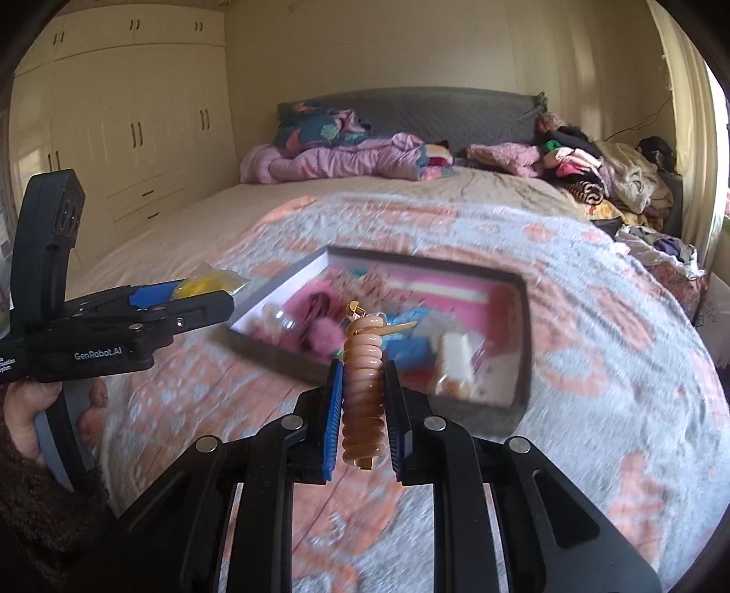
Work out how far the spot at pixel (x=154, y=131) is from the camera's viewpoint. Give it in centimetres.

152.0 cm

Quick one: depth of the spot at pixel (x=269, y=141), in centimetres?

232.0 cm

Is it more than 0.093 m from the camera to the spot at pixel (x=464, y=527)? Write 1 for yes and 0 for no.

0

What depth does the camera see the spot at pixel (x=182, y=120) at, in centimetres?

175.1 cm

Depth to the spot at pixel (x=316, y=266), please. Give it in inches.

16.7 in

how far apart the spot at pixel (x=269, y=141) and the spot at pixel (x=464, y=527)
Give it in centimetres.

293.8 cm

